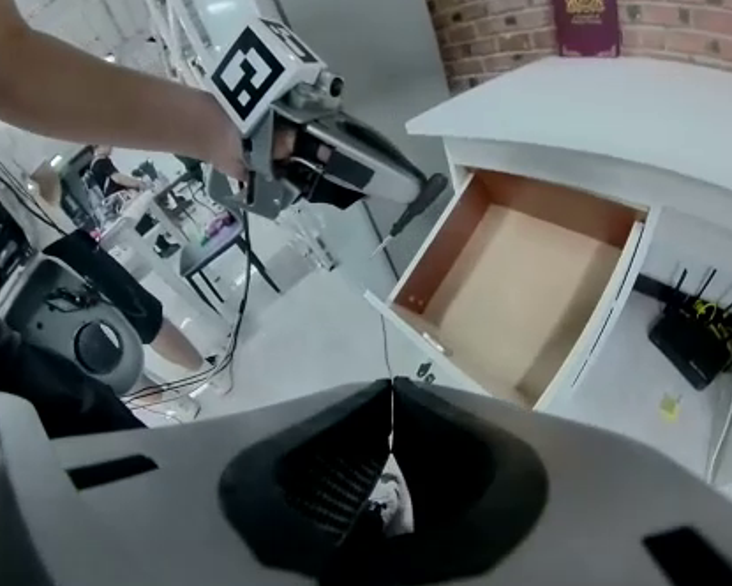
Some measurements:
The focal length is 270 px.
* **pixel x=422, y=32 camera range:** 55.8 centimeters.
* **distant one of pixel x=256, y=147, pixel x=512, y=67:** Pixel x=512, y=67.
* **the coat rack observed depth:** No coat rack in this image.
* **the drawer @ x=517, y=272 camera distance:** 41.3 centimeters.
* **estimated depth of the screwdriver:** 20.6 centimeters.
